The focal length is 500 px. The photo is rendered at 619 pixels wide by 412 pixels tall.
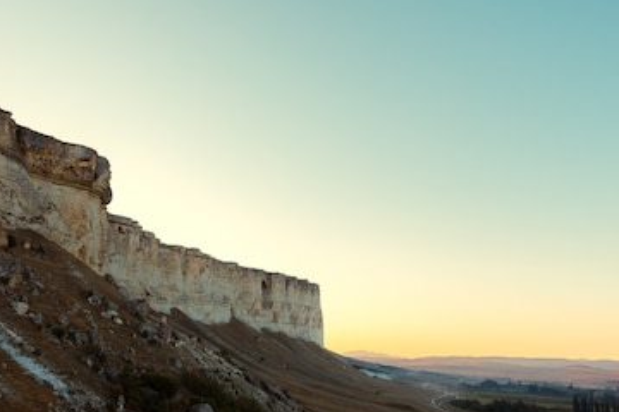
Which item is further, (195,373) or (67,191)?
(67,191)

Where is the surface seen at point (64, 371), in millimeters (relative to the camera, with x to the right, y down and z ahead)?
(-11394, 7700, 21318)

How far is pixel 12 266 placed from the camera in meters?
27.7

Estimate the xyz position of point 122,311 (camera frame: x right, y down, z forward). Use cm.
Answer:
(-1372, 776, 3441)

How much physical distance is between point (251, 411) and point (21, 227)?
948 inches

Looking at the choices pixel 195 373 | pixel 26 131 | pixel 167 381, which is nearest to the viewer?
pixel 167 381

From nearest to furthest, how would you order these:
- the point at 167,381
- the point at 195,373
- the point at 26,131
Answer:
1. the point at 167,381
2. the point at 195,373
3. the point at 26,131

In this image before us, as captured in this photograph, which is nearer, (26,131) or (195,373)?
(195,373)

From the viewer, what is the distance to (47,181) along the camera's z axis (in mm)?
42614

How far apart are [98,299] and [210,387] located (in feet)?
35.2

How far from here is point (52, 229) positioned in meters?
41.1

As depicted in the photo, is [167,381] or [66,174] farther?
[66,174]

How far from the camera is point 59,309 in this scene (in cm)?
2768

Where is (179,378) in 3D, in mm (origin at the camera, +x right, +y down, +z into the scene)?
(-7865, 10391, 28361)

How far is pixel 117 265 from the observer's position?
7120 cm

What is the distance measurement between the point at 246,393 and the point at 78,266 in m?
16.9

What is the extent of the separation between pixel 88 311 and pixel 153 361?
5.59m

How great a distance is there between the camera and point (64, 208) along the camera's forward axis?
43.7m

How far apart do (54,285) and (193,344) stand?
12.4m

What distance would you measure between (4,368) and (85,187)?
1184 inches

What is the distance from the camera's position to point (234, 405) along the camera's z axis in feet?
91.2

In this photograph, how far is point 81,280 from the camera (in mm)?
34650

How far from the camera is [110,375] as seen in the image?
2363 centimetres
